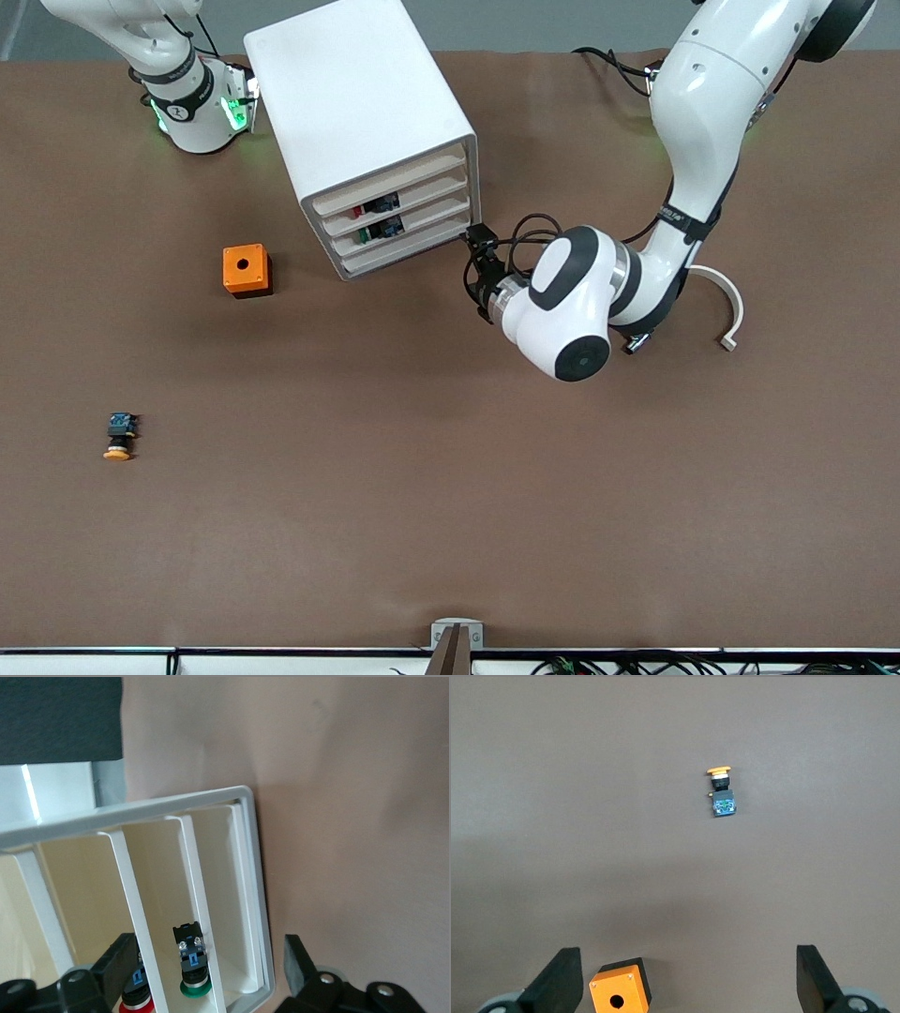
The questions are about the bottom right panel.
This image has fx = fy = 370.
Q1. Break down the path from the hand to the yellow button located at 721,790 into its three gripper-frame parts. Answer in a sentence.
A1. The gripper-frame move from the fingertips to the yellow button located at 721,790 is 1.1 inches right, 2.2 inches up and 17.0 inches forward.

